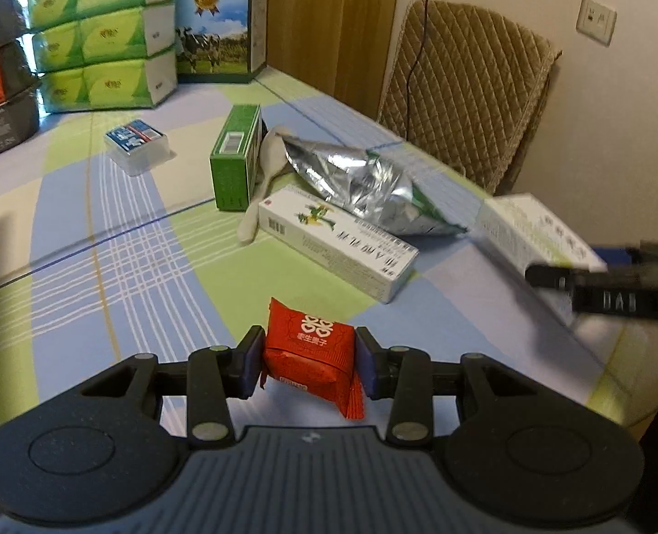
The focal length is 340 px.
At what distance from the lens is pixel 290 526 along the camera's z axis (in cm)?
3.9

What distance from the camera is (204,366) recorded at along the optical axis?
0.089 metres

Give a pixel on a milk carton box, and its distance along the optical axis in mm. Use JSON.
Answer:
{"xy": [216, 34], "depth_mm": 443}

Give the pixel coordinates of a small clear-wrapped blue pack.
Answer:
[136, 142]

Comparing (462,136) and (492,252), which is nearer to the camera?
(492,252)

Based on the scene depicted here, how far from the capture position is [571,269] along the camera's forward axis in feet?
0.555

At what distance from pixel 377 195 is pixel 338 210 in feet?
0.106

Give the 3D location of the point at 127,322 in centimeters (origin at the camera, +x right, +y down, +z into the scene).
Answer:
(-13.8, 4.0, 20.4)

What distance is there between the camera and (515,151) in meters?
0.649

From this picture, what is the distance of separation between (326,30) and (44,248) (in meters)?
0.791

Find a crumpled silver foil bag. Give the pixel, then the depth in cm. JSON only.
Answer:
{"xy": [363, 188], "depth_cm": 26.9}

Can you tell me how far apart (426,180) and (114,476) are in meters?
0.377

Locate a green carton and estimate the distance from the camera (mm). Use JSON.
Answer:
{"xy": [235, 161], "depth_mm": 258}

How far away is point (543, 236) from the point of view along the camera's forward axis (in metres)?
0.223

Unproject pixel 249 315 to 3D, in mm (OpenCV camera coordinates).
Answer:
(-53, 33, 223)

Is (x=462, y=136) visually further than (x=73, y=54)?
Yes

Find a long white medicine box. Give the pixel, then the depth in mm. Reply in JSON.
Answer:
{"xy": [340, 244], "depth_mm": 239}

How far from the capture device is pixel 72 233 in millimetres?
250

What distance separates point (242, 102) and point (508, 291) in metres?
0.437

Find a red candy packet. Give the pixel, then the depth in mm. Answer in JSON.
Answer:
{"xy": [309, 358], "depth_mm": 133}

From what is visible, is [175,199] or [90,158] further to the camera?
[90,158]

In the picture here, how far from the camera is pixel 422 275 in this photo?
0.859 ft

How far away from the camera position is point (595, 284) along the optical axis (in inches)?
5.46
